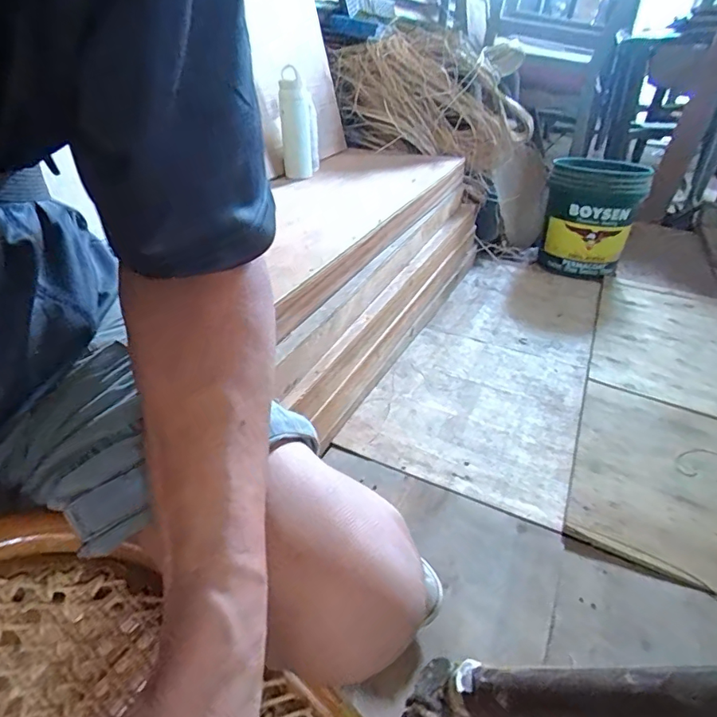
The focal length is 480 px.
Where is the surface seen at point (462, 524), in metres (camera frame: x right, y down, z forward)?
(0.155, 0.247, 0.718)

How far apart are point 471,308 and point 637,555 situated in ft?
2.50

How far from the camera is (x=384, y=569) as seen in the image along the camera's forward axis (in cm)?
25.6

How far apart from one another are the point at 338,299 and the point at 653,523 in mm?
603

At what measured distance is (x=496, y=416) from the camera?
94.4cm

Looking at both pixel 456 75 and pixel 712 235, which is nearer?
pixel 456 75

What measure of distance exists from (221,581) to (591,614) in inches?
23.79

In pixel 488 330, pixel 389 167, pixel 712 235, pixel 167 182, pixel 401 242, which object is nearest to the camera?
pixel 167 182

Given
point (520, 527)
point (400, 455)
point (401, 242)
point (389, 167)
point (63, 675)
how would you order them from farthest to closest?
point (389, 167) → point (401, 242) → point (400, 455) → point (520, 527) → point (63, 675)

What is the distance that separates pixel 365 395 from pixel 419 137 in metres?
0.84

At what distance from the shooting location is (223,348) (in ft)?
0.77

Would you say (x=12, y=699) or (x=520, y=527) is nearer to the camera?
(x=12, y=699)

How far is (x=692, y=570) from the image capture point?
67.7 cm

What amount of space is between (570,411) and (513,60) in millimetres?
1241

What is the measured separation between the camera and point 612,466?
83.1 cm

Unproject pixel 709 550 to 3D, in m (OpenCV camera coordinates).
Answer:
(0.514, 0.281, 0.707)

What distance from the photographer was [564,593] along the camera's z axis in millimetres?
646

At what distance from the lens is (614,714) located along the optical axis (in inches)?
9.23

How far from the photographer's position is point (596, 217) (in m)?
1.48

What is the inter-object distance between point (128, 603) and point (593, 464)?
30.89 inches

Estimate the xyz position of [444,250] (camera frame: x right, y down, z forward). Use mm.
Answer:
(236, -295, 1318)

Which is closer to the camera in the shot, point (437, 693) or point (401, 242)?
point (437, 693)

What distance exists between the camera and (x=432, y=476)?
79.9 centimetres
